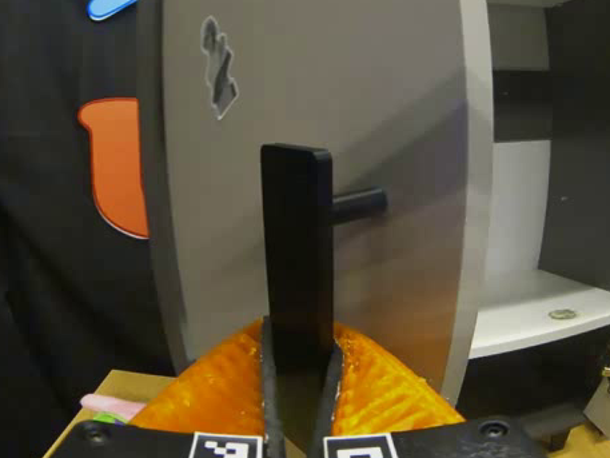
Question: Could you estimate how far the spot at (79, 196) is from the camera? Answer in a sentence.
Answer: The distance from the camera to the spot at (79, 196) is 77.4 cm.

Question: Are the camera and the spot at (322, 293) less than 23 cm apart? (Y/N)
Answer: Y.

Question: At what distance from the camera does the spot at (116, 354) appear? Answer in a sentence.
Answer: The camera's distance to the spot at (116, 354) comes out to 90.5 cm.

